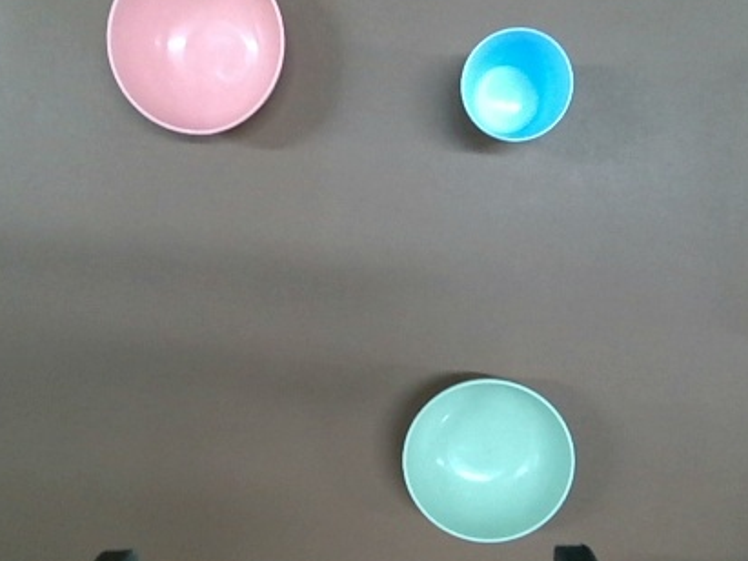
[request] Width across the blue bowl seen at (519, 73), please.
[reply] Somewhere near 3.2 in.
